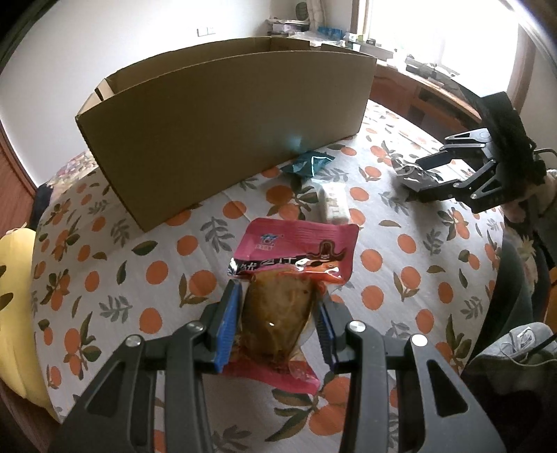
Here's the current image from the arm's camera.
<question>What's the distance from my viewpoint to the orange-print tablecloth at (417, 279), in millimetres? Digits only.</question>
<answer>149</answer>
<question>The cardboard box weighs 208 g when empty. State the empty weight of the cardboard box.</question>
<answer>208 g</answer>
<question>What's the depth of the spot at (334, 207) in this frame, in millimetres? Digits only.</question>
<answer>170</answer>
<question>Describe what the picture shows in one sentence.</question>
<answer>A black gripper reaches towards a shiny wrapped packet on a patterned tablecloth, with a cardboard box and a few smaller packets behind it and another gripper on the right.</answer>
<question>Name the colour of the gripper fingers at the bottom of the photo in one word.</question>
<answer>Black</answer>
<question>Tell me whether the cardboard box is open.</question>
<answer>Yes, the cardboard box is open.</answer>
